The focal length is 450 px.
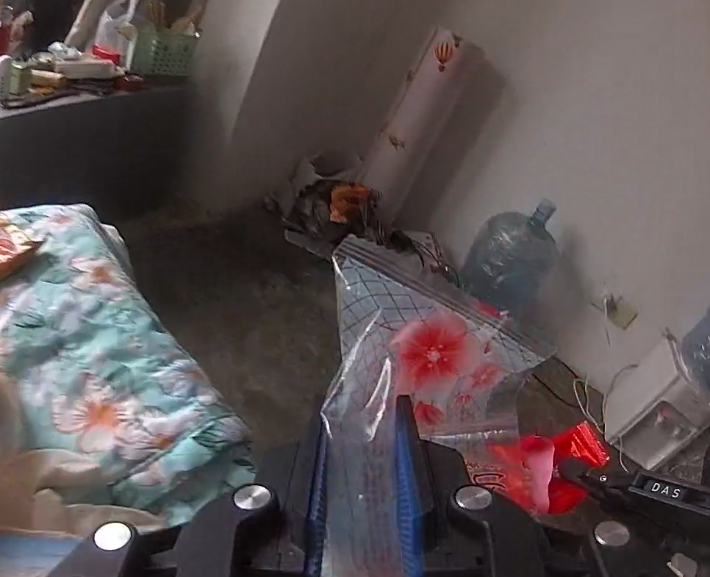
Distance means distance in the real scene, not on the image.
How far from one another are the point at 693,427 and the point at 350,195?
1358 millimetres

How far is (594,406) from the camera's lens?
143.8 centimetres

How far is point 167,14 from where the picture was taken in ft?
3.393

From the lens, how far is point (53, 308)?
1.081 feet

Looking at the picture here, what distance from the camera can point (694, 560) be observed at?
0.567 feet

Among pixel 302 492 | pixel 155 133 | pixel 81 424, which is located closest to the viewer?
pixel 302 492

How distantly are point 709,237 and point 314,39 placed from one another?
1.409 meters

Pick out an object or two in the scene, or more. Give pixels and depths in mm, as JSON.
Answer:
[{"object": "floral quilt", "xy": [112, 354], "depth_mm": 329}]

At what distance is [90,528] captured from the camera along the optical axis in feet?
0.712

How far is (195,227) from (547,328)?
1271mm

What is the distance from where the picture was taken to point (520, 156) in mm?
1404

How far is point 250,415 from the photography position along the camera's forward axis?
35.77 inches

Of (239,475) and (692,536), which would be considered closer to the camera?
(692,536)

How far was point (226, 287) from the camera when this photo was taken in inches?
46.47

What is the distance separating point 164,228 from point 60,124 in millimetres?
505

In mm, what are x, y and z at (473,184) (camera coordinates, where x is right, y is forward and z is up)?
(412, 1514, 362)

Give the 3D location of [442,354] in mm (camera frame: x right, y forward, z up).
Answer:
(26, 134, -20)

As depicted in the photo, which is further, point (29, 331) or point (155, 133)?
point (155, 133)
